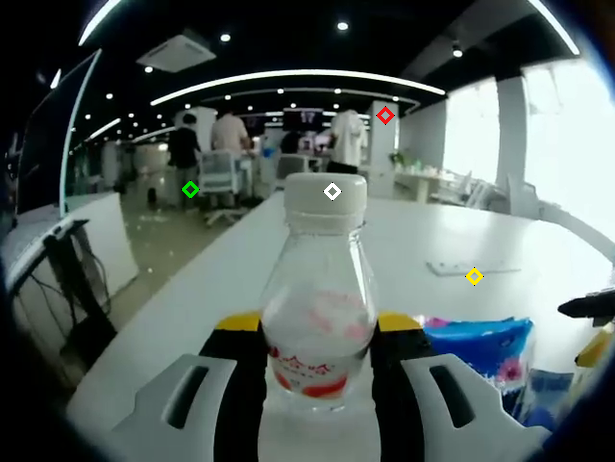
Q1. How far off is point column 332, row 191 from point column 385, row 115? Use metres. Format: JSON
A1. {"answer_m": 5.91}

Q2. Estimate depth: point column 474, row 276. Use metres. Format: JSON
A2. {"answer_m": 0.30}

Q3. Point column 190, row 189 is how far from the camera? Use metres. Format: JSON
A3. {"answer_m": 2.68}

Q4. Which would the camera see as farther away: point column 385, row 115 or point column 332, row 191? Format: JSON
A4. {"answer": "point column 385, row 115"}

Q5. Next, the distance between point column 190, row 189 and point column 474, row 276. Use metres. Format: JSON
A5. {"answer_m": 3.33}

